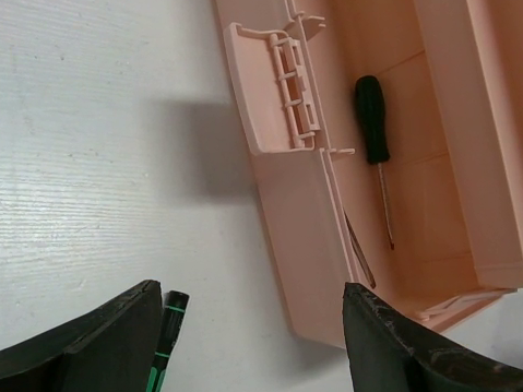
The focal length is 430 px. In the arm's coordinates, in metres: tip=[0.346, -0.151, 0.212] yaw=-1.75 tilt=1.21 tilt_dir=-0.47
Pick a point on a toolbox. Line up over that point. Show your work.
Toolbox: pixel (494, 198)
Going straight down, the gripper lands at: (91, 316)
Error right in the image: about 0.261 m
Error up in the image: about 0.097 m
Image right, in the arm's axes = (cos(yaw), sin(yaw)) = (cos(-1.75), sin(-1.75)) = (-0.178, -0.984)
Image up, in the arm's axes = (-sin(yaw), cos(yaw)) = (0.984, -0.178)
Move = error right * image right + error up * image up = 0.261 * (-0.178, -0.984) + 0.097 * (0.984, -0.178) = (0.049, -0.274) m
Target = tip + move = (0.346, -0.151) + (0.049, -0.274) = (0.395, -0.425) m
Distance to move = sqrt(0.049^2 + (-0.274)^2) = 0.278 m
Already lined up (within 0.02 m)? 0.278 >= 0.02, so no
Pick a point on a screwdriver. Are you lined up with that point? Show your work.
Screwdriver: pixel (369, 105)
Going straight down, the gripper lands at: (91, 316)
Error right in the image: about 0.262 m
Error up in the image: about 0.238 m
Image right, in the arm's axes = (cos(yaw), sin(yaw)) = (cos(-1.75), sin(-1.75)) = (-0.178, -0.984)
Image up, in the arm's axes = (-sin(yaw), cos(yaw)) = (0.984, -0.178)
Move = error right * image right + error up * image up = 0.262 * (-0.178, -0.984) + 0.238 * (0.984, -0.178) = (0.188, -0.300) m
Target = tip + move = (0.346, -0.151) + (0.188, -0.300) = (0.534, -0.451) m
Distance to move = sqrt(0.188^2 + (-0.300)^2) = 0.354 m
Lined up (within 0.02 m)? 0.354 >= 0.02, so no
